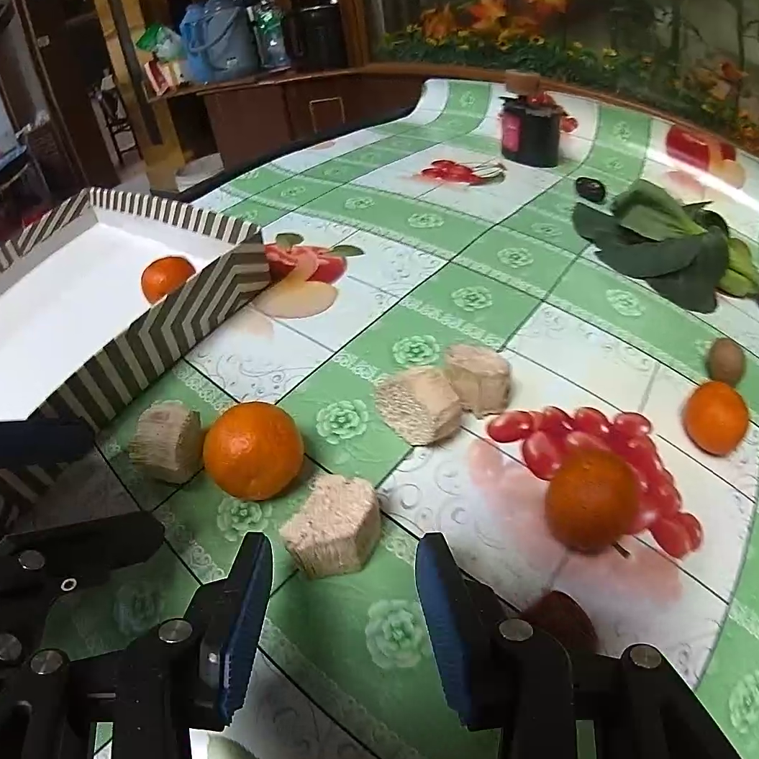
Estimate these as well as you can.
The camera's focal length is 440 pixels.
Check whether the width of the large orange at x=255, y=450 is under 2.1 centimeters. nope
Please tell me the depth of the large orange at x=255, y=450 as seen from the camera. 13.8 centimeters
